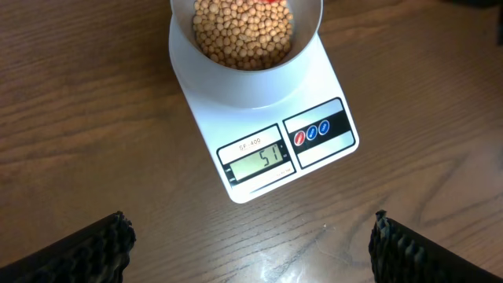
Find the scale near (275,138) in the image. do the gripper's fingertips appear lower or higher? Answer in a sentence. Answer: In the image, the gripper's fingertips appear lower than the scale near (275,138).
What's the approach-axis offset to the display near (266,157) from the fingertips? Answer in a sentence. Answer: The remaining forward travel before the fingers are even with the display near (266,157) is 16 cm.
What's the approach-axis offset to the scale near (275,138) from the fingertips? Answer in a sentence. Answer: The remaining forward travel before the fingers are even with the scale near (275,138) is 16 cm.
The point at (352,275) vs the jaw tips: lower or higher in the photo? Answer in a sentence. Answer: The point at (352,275) is lower in the photo.
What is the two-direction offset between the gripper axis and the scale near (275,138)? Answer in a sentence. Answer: The alignment correction needed for the scale near (275,138) in the gripper frame is 2 cm to the right and 4 cm down.
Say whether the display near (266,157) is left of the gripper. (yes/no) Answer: No
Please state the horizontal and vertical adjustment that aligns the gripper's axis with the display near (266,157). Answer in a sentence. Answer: Aligning the claw with the display near (266,157) in the gripper's own frame takes 1 cm to the right and 6 cm down.
